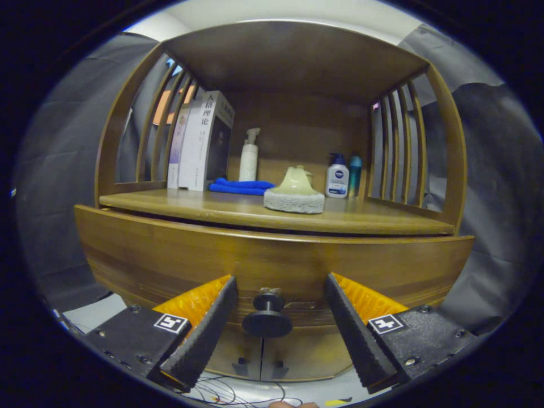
[request] the camera and the white lotion bottle at [337, 177] more than 0.19 m apart?
[reply] yes
[request] the camera and the countertop stand upright books at [203, 141] more than 0.25 m apart?
[reply] yes
[request] the camera and the folded blue cloth at [241, 187] more than 0.2 m apart?
[reply] yes
[request] the camera and the white pump bottle at [249, 156] more than 0.8 m apart?
[reply] no
[request] the camera and the surface at [376, 112] more than 0.2 m apart?
[reply] yes
[request] the camera and the surface at [175, 155] more than 0.16 m apart?
[reply] yes
[request] The white lotion bottle at [337, 177] and the surface at [163, 187]: distance? Use metres.
[reply] 0.447
[request] Farther one, the surface at [211, 92] or the surface at [335, 276]?
[reply] surface at [211, 92]
